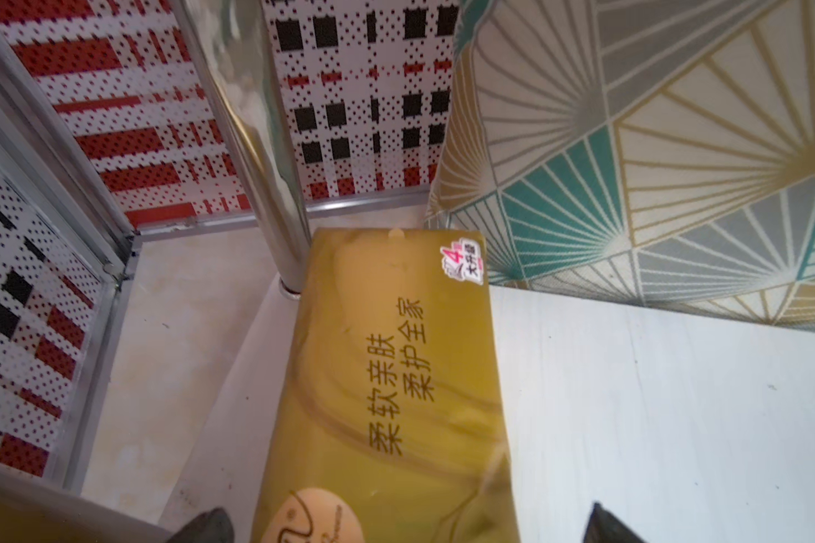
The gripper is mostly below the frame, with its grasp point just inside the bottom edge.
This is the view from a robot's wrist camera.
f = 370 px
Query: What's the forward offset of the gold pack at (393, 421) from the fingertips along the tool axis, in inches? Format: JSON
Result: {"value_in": 1.1}
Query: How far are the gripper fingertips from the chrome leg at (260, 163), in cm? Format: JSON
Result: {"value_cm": 15.9}
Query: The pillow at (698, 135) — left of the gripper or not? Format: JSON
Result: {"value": false}
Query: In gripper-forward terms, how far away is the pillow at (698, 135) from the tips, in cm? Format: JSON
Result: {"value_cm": 10.2}
